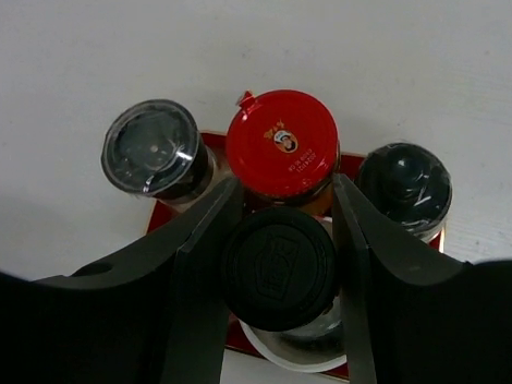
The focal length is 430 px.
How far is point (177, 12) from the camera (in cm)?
47.5
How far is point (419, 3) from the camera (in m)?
0.440
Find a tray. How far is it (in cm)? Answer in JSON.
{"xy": [236, 342], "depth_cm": 32.7}
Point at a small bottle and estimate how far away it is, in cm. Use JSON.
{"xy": [157, 156], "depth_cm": 25.6}
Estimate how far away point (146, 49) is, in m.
0.459
